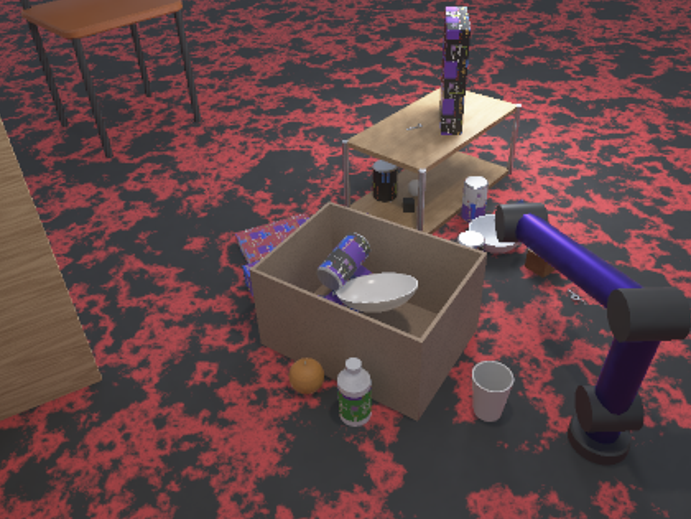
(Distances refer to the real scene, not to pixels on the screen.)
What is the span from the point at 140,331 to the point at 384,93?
1.505m

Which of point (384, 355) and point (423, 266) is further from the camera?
point (423, 266)

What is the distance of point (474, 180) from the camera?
1.704m

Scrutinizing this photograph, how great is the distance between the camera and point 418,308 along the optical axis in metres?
1.480

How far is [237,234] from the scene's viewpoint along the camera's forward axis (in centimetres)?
169.0

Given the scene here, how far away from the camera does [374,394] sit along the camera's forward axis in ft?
4.156

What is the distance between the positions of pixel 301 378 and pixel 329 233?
400 mm

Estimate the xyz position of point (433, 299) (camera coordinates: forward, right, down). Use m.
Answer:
(1.443, 0.206, 0.091)

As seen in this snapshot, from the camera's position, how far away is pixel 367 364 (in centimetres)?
122.3

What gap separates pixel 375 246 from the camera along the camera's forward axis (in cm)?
145.2

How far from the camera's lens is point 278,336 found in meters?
1.350

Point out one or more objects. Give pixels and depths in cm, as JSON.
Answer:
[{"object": "can", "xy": [474, 198], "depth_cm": 169.8}, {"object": "cup", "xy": [491, 379], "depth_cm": 123.8}, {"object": "bottle", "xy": [354, 394], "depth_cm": 116.8}, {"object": "box", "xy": [454, 70], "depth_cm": 156.5}]

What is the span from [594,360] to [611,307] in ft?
1.327

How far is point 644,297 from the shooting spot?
93.2 centimetres

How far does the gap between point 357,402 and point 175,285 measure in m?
0.644

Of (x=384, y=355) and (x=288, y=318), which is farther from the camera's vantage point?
(x=288, y=318)

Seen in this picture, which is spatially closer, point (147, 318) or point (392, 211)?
point (147, 318)

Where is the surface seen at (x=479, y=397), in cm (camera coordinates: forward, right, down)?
(119.0, 25.5, 26.2)
